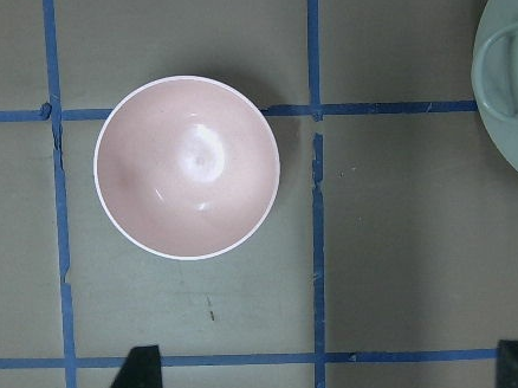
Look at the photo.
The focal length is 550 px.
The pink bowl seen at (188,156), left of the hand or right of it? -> left
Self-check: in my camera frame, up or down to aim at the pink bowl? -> up
